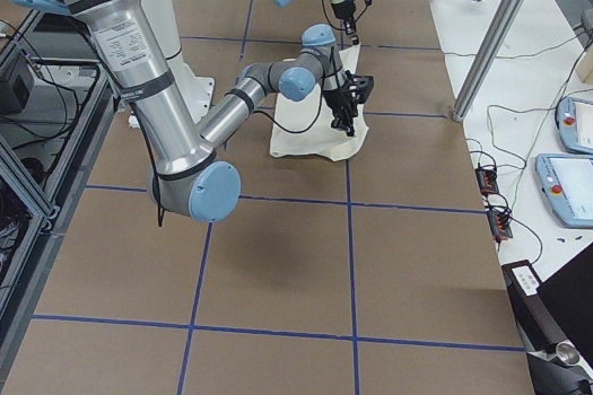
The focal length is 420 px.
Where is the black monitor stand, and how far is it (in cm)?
(576, 325), 92.5 cm
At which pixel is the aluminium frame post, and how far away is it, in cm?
(499, 38), 116.4 cm
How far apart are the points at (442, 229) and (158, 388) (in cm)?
85.5
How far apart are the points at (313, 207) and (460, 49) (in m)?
1.189
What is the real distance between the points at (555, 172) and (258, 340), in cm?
115.7
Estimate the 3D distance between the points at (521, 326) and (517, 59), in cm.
126.6
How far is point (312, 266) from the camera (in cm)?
111.8
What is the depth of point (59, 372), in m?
0.959
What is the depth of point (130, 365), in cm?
97.1
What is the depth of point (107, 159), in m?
1.336
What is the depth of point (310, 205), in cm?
123.2
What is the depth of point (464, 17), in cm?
201.0
